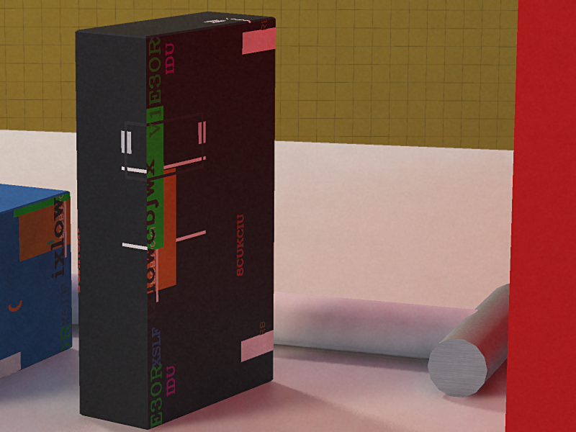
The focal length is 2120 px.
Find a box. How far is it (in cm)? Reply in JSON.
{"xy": [174, 214], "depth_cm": 87.9}
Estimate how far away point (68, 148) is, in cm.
154.8
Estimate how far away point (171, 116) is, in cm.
86.9
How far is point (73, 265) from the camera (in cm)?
117.9
